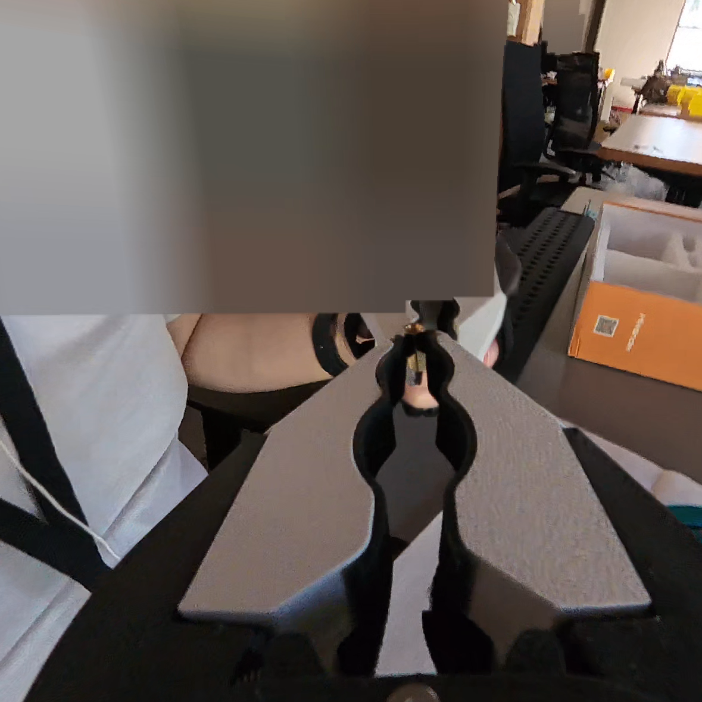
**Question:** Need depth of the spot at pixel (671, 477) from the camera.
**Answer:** 325 mm

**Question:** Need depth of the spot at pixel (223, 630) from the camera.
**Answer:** 63 mm

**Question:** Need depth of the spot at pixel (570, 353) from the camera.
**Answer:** 465 mm

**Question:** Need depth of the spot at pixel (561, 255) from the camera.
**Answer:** 665 mm

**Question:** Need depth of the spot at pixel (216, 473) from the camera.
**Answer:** 90 mm

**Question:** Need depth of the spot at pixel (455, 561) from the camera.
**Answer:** 68 mm

